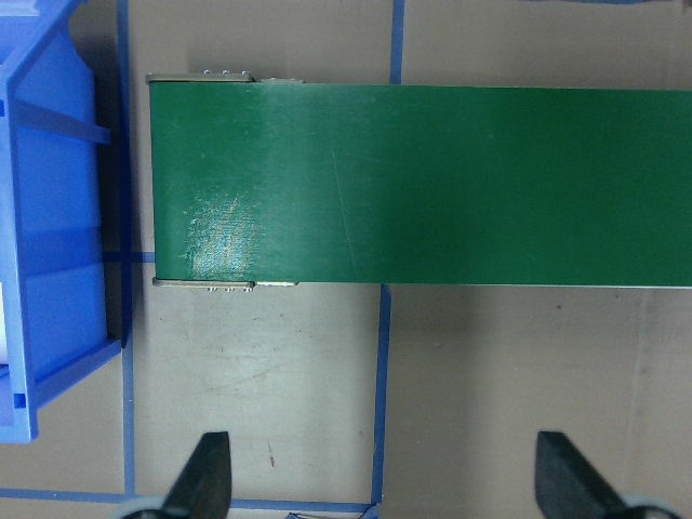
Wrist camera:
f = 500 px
[request] what is distance of the point at (100, 421) to the camera
(A) 199 millimetres (B) 468 millimetres (C) 305 millimetres (D) 130 millimetres
[reply] (B)
[request] what is distance of the point at (14, 360) to the camera
(A) 323 millimetres (B) 148 millimetres (C) 68 millimetres
[reply] (A)
[request] what is distance of the point at (526, 134) to the camera
(A) 95 millimetres (B) 236 millimetres (C) 374 millimetres (D) 149 millimetres
[reply] (C)
[request] what is distance of the point at (102, 132) to the camera
(A) 258 millimetres (B) 415 millimetres
[reply] (B)
[request] what is distance of the point at (495, 268) to the camera
(A) 387 millimetres (B) 234 millimetres
[reply] (A)
[request] what is distance of the point at (308, 439) to the camera
(A) 1019 millimetres (B) 1503 millimetres (C) 691 millimetres (D) 469 millimetres
[reply] (D)
[request] Range to the point at (142, 466)?
(A) 988 millimetres (B) 2063 millimetres (C) 473 millimetres
[reply] (C)
[request] From the point at (14, 360), how far is the point at (308, 439)?
(A) 555 millimetres (B) 253 millimetres
[reply] (B)
